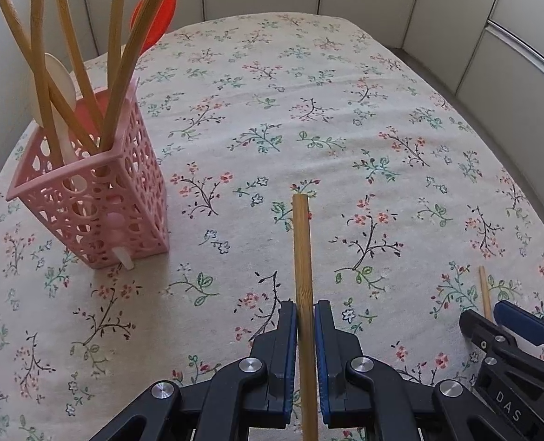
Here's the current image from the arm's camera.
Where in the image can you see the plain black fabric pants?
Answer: not in frame
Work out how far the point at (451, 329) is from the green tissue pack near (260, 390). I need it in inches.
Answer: no green tissue pack in this image
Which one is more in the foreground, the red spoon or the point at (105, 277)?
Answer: red spoon
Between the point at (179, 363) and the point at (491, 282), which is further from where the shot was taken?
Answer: point at (491, 282)
